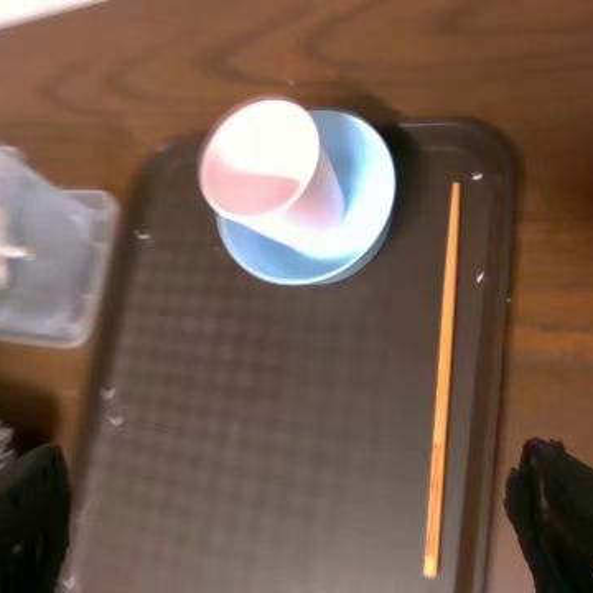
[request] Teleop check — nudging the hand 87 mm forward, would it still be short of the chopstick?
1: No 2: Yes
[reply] 2
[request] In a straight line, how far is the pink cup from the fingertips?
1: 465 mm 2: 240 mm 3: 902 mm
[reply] 2
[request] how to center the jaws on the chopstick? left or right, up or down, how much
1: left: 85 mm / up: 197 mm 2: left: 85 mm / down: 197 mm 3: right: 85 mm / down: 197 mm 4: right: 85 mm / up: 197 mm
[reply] 3
